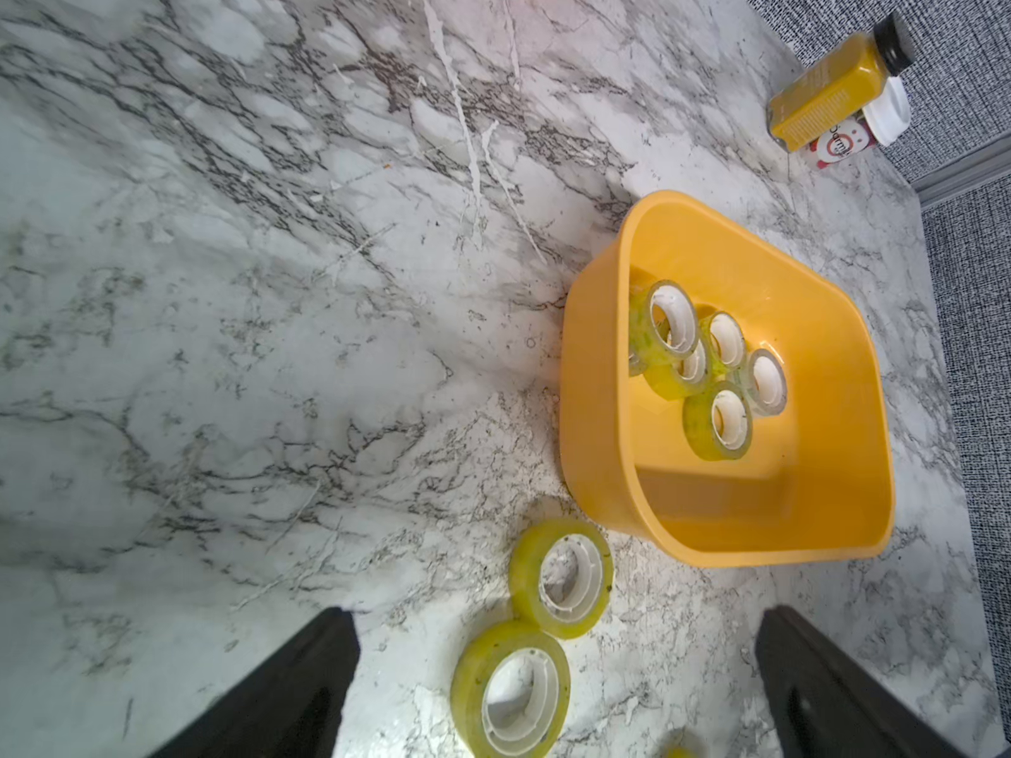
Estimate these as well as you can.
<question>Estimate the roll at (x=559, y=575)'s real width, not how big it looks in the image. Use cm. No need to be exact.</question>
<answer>5</answer>
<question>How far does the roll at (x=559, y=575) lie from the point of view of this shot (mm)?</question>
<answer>201</answer>
